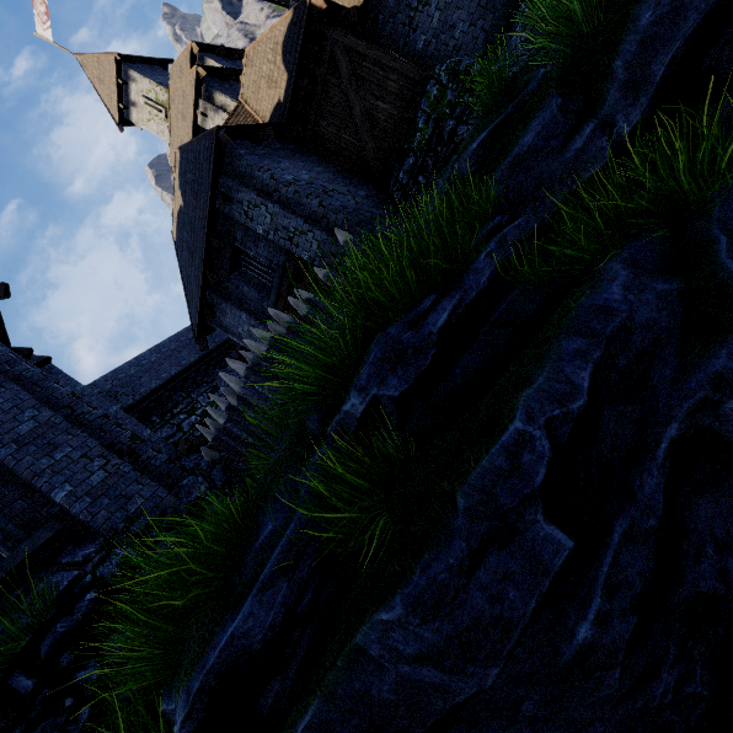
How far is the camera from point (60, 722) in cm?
410

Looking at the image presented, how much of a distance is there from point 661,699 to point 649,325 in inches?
91.2

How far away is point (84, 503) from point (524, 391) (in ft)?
21.3

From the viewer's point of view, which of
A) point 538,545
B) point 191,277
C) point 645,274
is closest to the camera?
point 538,545

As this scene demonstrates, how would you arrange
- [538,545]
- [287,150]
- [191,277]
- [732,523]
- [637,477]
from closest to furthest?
1. [538,545]
2. [637,477]
3. [732,523]
4. [287,150]
5. [191,277]

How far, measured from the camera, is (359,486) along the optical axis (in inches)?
116

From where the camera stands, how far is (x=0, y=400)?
6.43 m

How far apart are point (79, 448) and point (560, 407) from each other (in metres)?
7.17

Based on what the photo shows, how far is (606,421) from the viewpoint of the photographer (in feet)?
8.18

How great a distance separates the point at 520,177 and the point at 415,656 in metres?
4.61

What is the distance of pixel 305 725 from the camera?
7.79ft

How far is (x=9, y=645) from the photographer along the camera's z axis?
436 centimetres

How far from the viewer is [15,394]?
6589mm

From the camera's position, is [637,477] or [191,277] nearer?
[637,477]

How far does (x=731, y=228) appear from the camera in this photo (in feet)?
10.4

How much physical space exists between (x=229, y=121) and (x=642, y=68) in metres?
13.9

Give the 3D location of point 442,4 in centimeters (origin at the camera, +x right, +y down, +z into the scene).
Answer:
(223, -1073, 1156)

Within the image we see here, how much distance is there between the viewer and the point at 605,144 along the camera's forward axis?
395 cm

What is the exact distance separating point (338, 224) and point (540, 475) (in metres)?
9.03

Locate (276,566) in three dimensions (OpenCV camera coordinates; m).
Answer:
(-0.67, 1.48, 2.93)

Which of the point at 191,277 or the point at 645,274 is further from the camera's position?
the point at 191,277

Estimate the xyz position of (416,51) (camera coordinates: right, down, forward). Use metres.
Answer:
(1.57, -10.00, 12.37)

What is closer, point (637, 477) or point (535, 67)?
point (637, 477)
